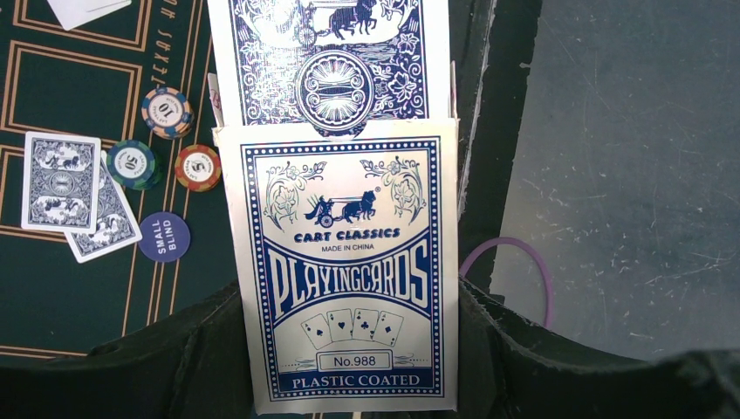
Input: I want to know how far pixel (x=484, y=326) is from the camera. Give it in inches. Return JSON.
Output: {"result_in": 3.3}
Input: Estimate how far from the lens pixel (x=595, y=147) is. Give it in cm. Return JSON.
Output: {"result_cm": 39.1}
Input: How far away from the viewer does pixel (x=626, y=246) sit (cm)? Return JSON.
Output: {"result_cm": 40.2}
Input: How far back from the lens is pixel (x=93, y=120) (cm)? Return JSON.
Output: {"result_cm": 33.6}
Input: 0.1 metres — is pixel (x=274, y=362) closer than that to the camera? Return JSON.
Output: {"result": true}
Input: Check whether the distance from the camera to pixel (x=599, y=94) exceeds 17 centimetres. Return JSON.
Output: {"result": true}
